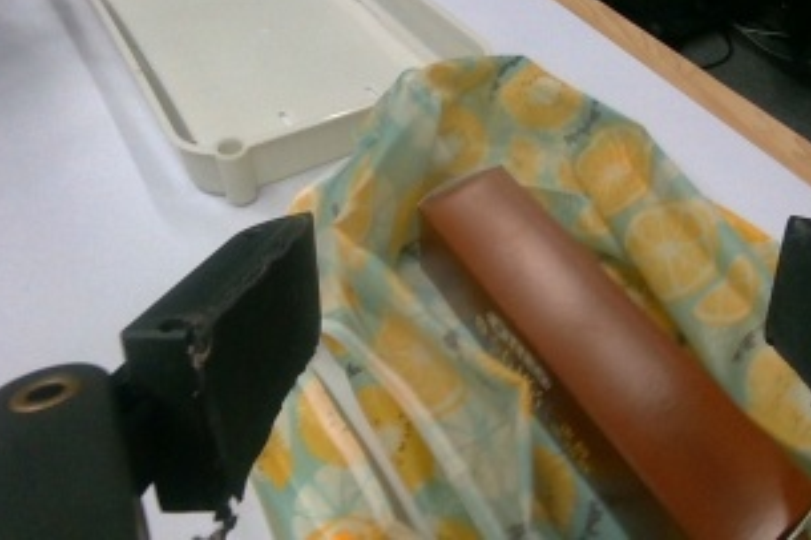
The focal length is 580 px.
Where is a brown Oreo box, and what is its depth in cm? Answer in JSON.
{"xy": [692, 477], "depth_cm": 19.6}
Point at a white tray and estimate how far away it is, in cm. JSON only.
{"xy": [264, 22], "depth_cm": 44.3}
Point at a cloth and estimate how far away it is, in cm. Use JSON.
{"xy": [410, 453], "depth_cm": 22.3}
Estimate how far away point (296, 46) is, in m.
0.427
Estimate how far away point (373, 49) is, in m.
0.438
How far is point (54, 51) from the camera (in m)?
0.388
